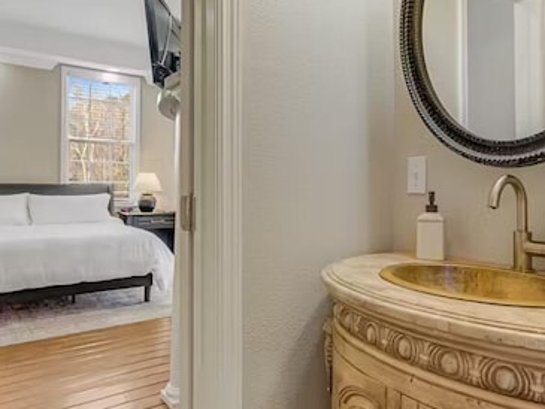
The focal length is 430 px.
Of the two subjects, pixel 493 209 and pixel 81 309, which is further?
pixel 81 309

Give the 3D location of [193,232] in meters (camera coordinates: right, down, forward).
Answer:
(-0.22, 0.08, 1.28)

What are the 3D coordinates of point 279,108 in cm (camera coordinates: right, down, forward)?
(3, -28, 125)

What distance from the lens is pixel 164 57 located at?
2618 mm

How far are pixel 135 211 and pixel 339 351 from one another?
544 cm

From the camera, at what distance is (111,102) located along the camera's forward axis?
244 inches

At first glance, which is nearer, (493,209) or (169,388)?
(493,209)

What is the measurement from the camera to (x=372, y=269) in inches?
45.5

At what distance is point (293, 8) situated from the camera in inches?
50.1

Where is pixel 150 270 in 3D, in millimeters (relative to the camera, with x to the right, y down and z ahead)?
(-1162, 637, 4323)

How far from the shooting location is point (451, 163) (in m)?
1.34

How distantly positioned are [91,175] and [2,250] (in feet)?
8.24

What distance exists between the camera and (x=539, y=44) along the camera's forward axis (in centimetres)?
111

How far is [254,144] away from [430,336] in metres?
0.68

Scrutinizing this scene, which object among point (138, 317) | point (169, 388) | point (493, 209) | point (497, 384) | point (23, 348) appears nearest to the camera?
point (497, 384)

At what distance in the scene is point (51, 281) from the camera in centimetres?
388

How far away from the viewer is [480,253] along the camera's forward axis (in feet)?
4.14

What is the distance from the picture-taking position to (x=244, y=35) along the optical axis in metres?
1.18

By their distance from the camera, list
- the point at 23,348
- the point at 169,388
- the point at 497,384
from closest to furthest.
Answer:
the point at 497,384, the point at 169,388, the point at 23,348

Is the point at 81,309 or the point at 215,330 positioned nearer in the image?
the point at 215,330

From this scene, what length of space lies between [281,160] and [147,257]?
3.32 metres

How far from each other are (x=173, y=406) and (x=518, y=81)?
2191 mm

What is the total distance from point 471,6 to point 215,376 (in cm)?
132
